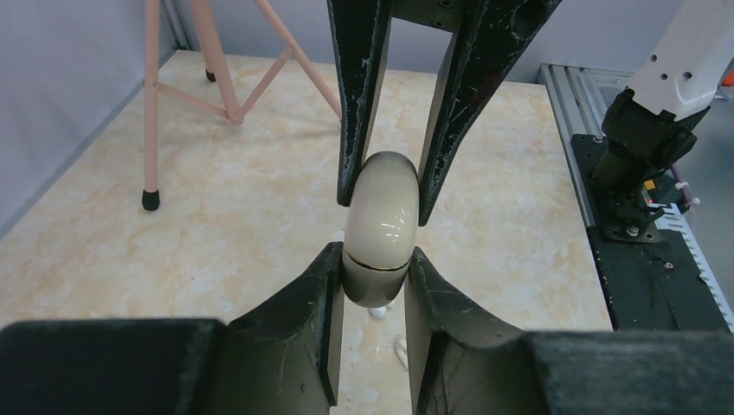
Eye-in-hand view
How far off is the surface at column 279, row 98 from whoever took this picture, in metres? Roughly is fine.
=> Approximately 0.63 metres.
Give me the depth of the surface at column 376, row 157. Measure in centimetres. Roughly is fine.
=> Estimated at 13 centimetres.
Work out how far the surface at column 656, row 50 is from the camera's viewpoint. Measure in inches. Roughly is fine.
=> Somewhere near 15 inches.
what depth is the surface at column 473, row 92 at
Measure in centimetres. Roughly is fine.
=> It's roughly 11 centimetres from the lens.
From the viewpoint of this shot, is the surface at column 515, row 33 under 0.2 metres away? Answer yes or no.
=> yes
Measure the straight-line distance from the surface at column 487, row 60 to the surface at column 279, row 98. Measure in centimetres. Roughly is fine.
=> I get 58 centimetres.
